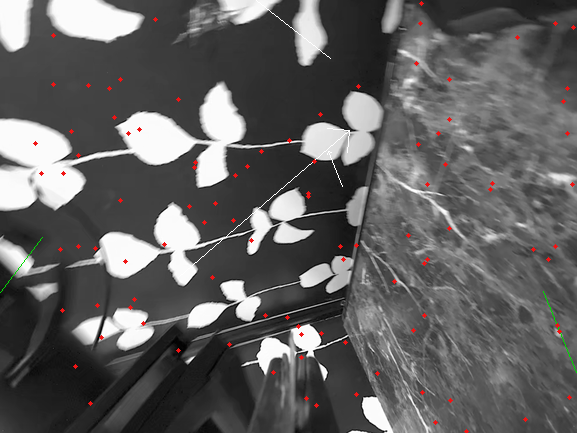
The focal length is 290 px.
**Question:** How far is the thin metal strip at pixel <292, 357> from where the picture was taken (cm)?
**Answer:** 9.3 cm from the camera.

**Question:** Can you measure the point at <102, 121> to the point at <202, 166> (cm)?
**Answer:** Close to 15.5 cm.

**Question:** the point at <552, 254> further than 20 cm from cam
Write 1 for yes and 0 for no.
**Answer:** 1

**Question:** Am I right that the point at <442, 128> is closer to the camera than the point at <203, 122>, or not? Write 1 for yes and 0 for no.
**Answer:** 1

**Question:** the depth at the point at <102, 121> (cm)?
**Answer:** Looks like 42.7 cm.

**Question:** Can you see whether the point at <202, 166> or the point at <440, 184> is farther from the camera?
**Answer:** The point at <202, 166> is deeper.

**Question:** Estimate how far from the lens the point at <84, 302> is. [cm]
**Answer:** About 60.9 cm.

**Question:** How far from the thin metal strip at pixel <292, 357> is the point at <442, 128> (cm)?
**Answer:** ~35.1 cm

